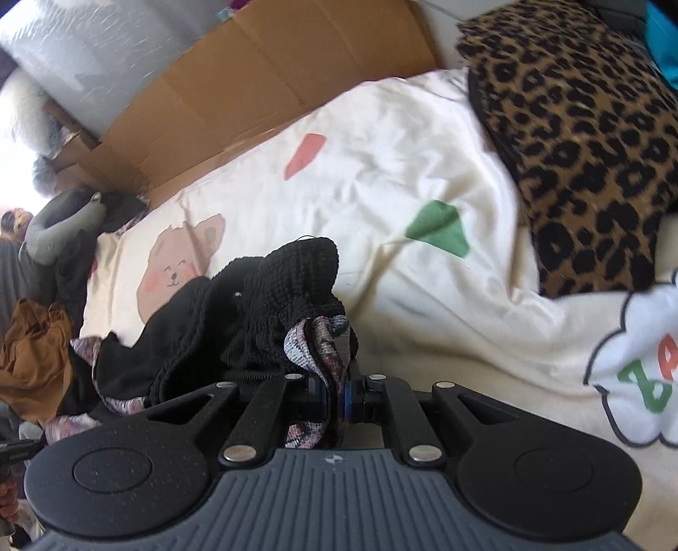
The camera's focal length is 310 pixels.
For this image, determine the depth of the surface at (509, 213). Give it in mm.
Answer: 203 mm
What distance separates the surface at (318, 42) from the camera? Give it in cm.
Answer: 34.6 cm
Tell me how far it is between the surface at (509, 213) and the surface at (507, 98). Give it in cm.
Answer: 9.2 cm
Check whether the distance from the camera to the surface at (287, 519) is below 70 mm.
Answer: yep
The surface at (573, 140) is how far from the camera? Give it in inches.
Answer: 5.9 in
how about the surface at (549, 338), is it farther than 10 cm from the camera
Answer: yep
